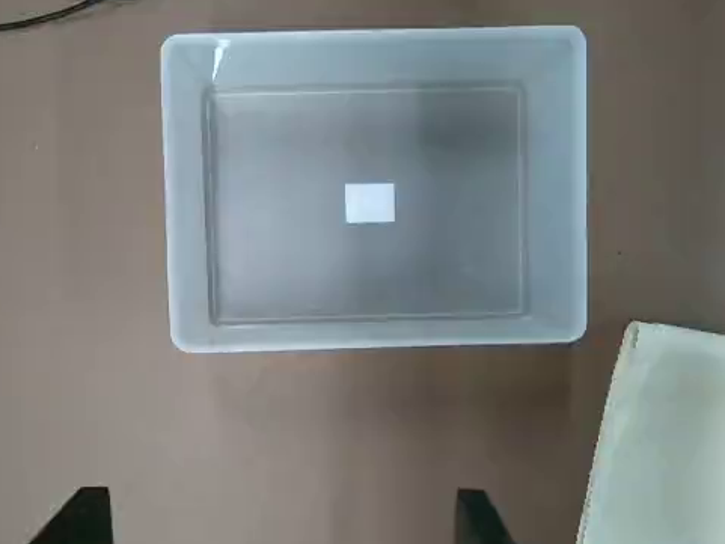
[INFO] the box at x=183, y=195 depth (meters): 0.466
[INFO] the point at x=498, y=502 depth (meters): 0.561
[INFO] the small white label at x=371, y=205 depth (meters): 0.556
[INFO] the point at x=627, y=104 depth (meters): 0.571
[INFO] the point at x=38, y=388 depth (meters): 0.527
